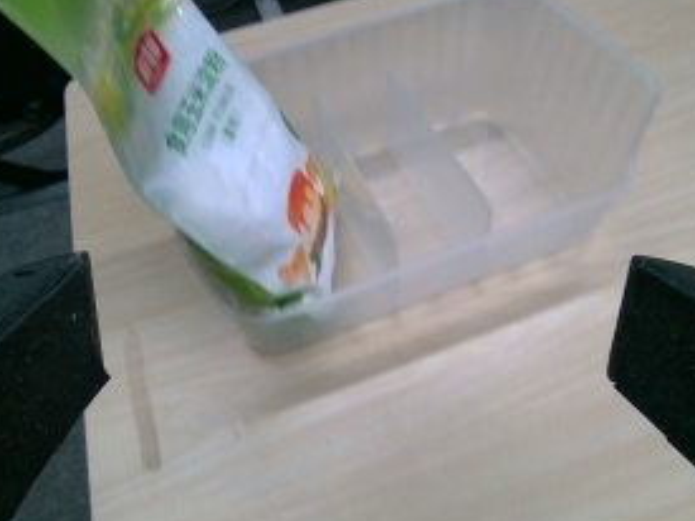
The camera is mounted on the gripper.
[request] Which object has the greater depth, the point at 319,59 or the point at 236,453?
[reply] The point at 319,59.
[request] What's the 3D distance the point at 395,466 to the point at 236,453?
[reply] About 0.078 m.
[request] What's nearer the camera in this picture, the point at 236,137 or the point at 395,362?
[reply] The point at 236,137.
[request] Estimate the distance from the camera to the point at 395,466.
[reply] About 0.258 m.
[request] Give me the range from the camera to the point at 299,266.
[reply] About 0.258 m.
